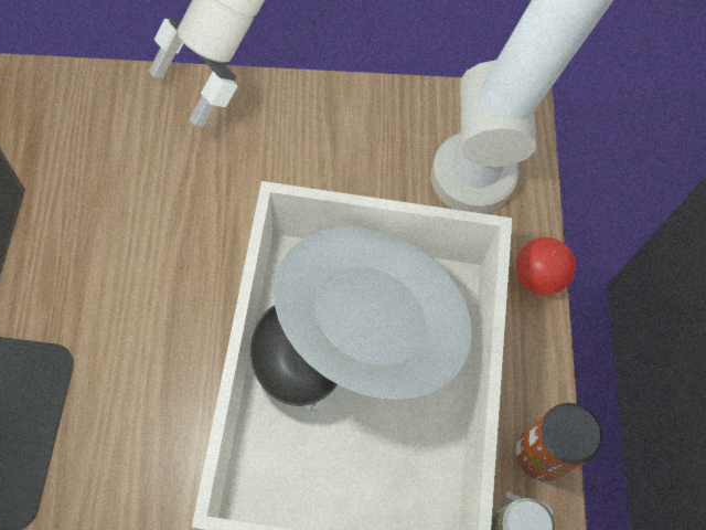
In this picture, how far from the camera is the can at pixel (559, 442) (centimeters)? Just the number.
90.9
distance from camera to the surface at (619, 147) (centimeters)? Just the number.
211.7
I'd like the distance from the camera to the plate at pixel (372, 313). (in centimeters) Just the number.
96.6
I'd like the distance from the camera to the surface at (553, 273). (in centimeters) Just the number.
105.1
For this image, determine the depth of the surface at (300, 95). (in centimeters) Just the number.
120.4
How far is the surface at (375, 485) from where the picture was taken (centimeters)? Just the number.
99.6
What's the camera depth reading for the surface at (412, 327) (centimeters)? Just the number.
97.1
